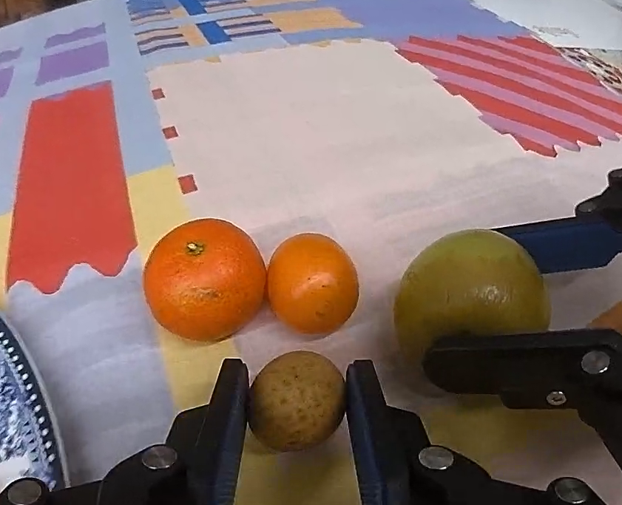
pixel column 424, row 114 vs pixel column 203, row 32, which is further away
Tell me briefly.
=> Pixel column 203, row 32, by depth.
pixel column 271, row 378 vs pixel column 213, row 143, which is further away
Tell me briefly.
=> Pixel column 213, row 143, by depth.
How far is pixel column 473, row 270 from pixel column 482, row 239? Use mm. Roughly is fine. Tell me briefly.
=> About 12 millimetres apart.
